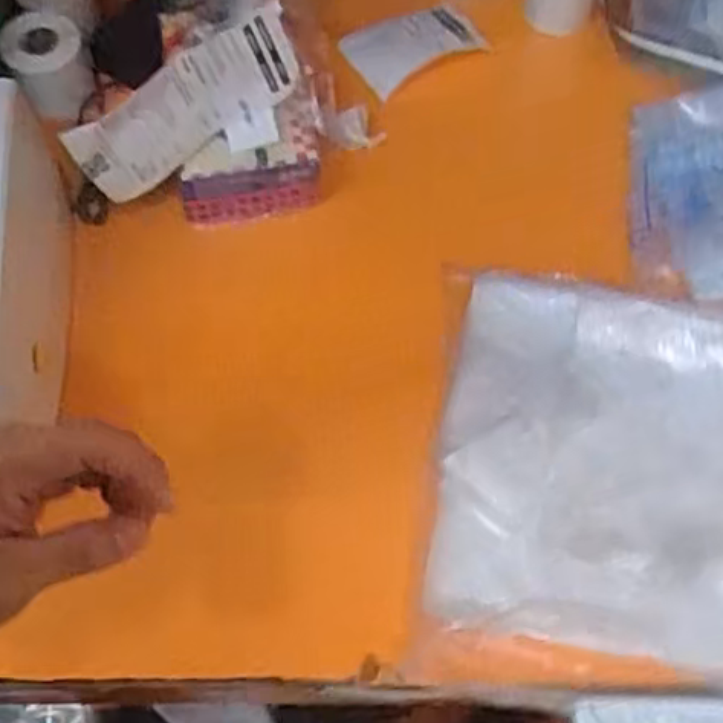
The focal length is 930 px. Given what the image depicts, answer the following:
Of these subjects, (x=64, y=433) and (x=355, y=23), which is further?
(x=355, y=23)

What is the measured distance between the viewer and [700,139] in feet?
2.547

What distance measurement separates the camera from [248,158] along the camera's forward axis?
759mm

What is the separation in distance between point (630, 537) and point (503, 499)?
0.090 metres

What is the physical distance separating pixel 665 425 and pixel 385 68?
0.436 m

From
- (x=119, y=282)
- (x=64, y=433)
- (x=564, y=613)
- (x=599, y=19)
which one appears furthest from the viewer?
(x=599, y=19)

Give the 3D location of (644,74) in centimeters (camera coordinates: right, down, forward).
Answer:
(24.2, -24.5, 81.6)

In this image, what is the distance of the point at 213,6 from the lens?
78.0 centimetres

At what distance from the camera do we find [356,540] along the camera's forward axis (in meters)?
0.637

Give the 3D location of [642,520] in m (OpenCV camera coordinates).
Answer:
(0.195, 0.111, 0.637)

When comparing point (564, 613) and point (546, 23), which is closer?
point (564, 613)

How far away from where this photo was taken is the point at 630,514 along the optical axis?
25.23 inches

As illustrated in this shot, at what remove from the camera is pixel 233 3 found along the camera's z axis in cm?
74.7

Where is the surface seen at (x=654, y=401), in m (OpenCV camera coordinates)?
(0.218, 0.030, 0.689)

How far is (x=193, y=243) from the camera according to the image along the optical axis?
77.7 centimetres

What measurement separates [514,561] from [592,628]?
6.6 centimetres

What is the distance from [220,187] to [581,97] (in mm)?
330

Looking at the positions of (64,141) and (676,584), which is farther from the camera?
(64,141)

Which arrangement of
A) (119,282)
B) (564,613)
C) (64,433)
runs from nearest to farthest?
1. (64,433)
2. (564,613)
3. (119,282)

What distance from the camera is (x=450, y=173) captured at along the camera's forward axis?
0.843m

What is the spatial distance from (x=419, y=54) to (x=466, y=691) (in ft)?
1.906

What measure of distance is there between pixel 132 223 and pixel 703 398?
18.58 inches

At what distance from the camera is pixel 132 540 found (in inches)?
15.19
